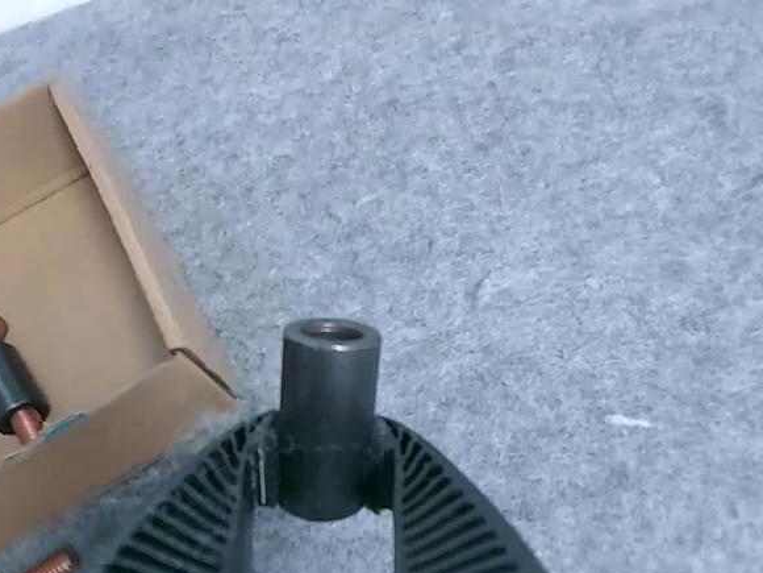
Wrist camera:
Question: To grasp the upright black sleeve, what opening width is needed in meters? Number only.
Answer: 0.02

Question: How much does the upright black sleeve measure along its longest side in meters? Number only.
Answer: 0.04

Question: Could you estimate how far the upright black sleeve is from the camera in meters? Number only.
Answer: 0.11

